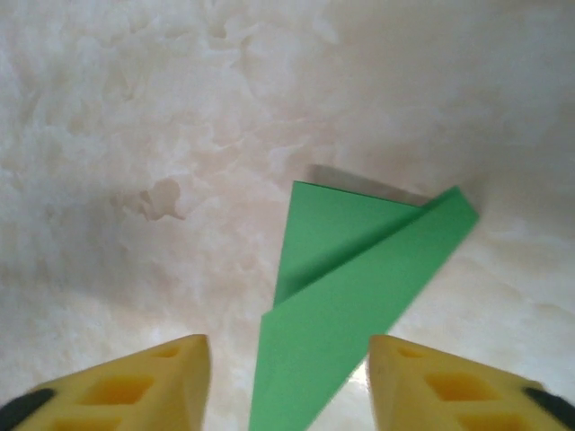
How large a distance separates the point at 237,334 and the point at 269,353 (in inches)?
1.93

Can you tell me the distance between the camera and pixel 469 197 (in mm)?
141

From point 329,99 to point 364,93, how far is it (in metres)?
0.017

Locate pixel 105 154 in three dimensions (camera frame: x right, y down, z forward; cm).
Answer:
(-13.6, -4.8, 26.2)

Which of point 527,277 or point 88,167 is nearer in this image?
point 527,277

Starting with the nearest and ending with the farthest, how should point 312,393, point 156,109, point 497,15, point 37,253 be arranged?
point 497,15 → point 312,393 → point 156,109 → point 37,253

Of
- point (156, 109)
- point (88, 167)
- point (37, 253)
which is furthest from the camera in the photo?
point (37, 253)

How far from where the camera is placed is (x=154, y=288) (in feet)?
0.802

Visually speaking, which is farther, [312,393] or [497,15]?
[312,393]

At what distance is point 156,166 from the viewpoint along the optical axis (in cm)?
23.4

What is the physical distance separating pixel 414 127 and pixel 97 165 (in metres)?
0.232

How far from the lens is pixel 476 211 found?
0.140 metres

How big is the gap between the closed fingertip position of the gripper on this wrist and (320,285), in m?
0.063

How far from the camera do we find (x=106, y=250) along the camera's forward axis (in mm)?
270

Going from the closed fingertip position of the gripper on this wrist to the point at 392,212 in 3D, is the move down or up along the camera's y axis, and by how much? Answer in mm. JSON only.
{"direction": "up", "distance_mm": 38}

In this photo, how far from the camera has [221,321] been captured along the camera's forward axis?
0.703 feet

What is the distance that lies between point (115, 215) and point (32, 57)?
0.571 feet

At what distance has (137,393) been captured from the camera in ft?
0.235

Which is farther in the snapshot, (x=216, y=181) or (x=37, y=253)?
(x=37, y=253)

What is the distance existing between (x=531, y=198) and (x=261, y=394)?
0.146 metres

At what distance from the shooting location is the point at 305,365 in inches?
6.36

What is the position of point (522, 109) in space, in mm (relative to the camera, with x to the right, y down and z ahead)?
(88, -41, 130)

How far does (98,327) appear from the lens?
0.930ft

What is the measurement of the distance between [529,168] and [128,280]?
251 mm

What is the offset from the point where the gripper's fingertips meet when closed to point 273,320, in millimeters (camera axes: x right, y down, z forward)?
(-7, 11, 68)

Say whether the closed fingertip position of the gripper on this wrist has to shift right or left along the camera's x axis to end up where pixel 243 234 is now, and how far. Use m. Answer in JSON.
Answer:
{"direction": "left", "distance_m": 0.026}

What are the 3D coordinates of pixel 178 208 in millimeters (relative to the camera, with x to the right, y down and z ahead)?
(-70, -7, 227)
